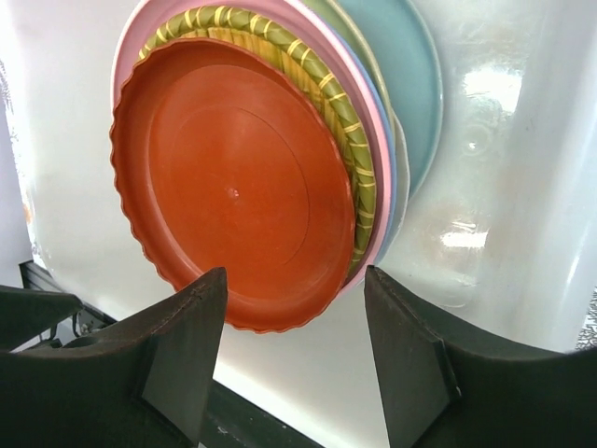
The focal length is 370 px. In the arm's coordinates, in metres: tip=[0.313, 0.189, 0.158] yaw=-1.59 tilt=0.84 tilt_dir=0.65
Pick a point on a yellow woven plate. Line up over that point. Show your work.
Yellow woven plate: at (193, 22)
Spot straight below the gripper: (349, 246)
Gap right in the image ≈ -0.076 m
Gap up in the image ≈ 0.110 m
Image right, in the arm's axes = (cos(yaw), sin(yaw)) = (cos(-1.59), sin(-1.59)) = (-0.019, -1.000)
Image up, in the arm's axes = (-sin(yaw), cos(yaw)) = (1.000, -0.019)
Move = gap right * image right + gap up * image up = -0.076 * (-0.019, -1.000) + 0.110 * (1.000, -0.019) = (0.111, 0.074) m
Target = tip + move = (0.313, 0.189) + (0.111, 0.074) = (0.424, 0.263) m
Distance to move = sqrt(0.111^2 + 0.074^2) = 0.133 m
Lined up already (within 0.02 m)? 0.133 >= 0.02, so no
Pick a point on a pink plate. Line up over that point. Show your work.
Pink plate: at (328, 47)
Spot straight below the gripper: (349, 246)
Gap right in the image ≈ -0.005 m
Gap up in the image ≈ 0.091 m
Image right, in the arm's axes = (cos(yaw), sin(yaw)) = (cos(-1.59), sin(-1.59)) = (-0.019, -1.000)
Image up, in the arm's axes = (-sin(yaw), cos(yaw)) = (1.000, -0.019)
Move = gap right * image right + gap up * image up = -0.005 * (-0.019, -1.000) + 0.091 * (1.000, -0.019) = (0.091, 0.003) m
Target = tip + move = (0.313, 0.189) + (0.091, 0.003) = (0.404, 0.192) m
Distance to move = sqrt(0.091^2 + 0.003^2) = 0.091 m
Lined up already (within 0.02 m)? 0.091 >= 0.02, so no
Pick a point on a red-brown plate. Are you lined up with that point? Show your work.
Red-brown plate: at (230, 181)
Spot straight below the gripper: (349, 246)
Gap right in the image ≈ -0.081 m
Gap up in the image ≈ 0.027 m
Image right, in the arm's axes = (cos(yaw), sin(yaw)) = (cos(-1.59), sin(-1.59)) = (-0.019, -1.000)
Image up, in the arm's axes = (-sin(yaw), cos(yaw)) = (1.000, -0.019)
Move = gap right * image right + gap up * image up = -0.081 * (-0.019, -1.000) + 0.027 * (1.000, -0.019) = (0.029, 0.080) m
Target = tip + move = (0.313, 0.189) + (0.029, 0.080) = (0.342, 0.269) m
Distance to move = sqrt(0.029^2 + 0.080^2) = 0.085 m
Lined up (within 0.02 m)? 0.085 >= 0.02, so no
